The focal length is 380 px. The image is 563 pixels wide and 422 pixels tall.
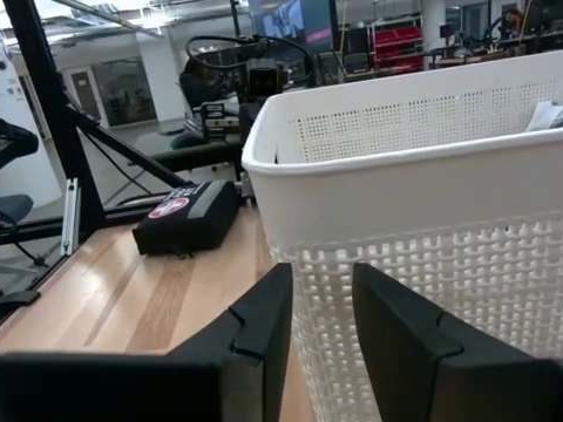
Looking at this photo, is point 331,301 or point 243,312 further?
point 331,301

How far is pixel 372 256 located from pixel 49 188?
4.061m

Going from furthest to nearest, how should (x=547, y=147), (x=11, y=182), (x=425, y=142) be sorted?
(x=11, y=182) > (x=425, y=142) > (x=547, y=147)

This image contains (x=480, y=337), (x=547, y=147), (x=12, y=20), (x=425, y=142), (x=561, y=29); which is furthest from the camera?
(x=561, y=29)

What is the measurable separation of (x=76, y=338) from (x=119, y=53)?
5.278 meters

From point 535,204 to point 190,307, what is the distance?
0.399 meters

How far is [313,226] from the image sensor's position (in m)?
0.117

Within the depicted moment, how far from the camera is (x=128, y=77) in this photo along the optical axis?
16.305ft

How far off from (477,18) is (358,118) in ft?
18.715

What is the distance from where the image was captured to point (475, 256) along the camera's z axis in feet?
0.402

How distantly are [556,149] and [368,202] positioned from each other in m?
0.054

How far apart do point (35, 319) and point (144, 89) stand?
5130 millimetres

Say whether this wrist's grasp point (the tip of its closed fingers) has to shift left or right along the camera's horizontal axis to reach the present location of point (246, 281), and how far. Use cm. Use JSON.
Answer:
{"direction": "left", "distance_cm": 5.6}

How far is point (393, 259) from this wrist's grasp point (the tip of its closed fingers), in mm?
28

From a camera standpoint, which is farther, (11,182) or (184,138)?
(11,182)

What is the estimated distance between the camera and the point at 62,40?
185.48 inches

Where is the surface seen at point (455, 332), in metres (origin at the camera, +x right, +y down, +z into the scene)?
(0.030, 0.021, 0.064)

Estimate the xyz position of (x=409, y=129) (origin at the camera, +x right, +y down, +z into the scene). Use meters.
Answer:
(0.121, -0.076, 0.355)

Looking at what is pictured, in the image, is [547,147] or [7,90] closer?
[547,147]

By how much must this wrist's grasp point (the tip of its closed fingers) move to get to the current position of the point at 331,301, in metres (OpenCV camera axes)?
(0.005, 0.011, 0.019)

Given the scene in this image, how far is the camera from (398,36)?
17.256ft

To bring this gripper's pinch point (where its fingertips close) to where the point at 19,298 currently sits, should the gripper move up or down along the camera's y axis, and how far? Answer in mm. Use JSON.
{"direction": "down", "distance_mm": 100}

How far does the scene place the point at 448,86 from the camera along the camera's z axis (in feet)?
1.139

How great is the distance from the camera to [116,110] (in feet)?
16.488

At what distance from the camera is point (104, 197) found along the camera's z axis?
0.810 metres

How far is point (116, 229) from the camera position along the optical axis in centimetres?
76.2

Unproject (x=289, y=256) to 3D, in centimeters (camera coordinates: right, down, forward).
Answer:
(0.3, 1.5, 12.2)
